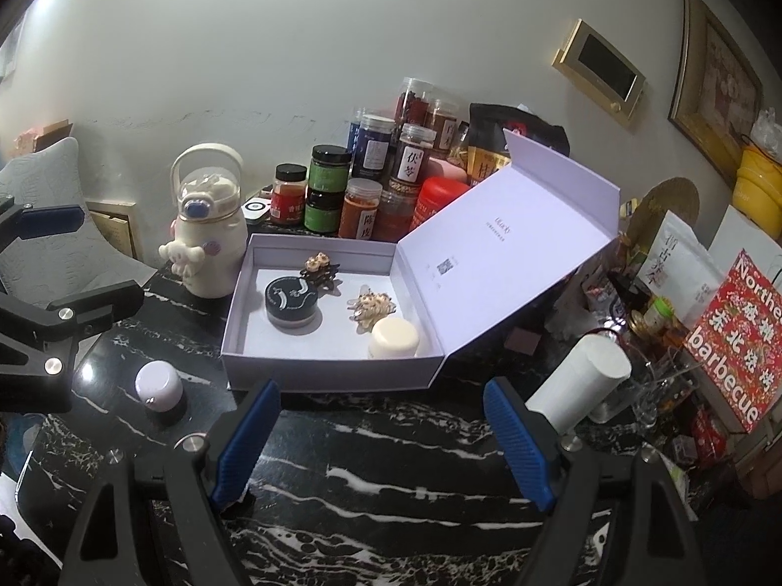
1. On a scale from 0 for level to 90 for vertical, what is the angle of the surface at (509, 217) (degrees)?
49°
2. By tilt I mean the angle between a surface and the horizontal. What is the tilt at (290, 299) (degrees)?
1°
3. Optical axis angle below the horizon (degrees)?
37°
